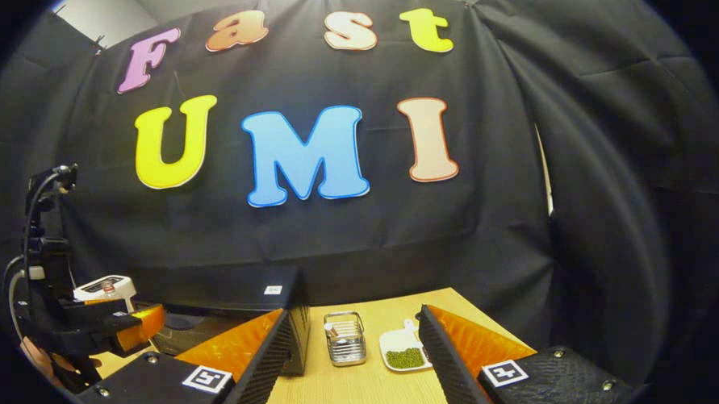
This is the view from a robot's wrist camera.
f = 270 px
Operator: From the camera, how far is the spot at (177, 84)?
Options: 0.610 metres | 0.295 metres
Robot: 0.610 metres
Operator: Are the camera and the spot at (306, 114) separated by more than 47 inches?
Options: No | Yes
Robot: No
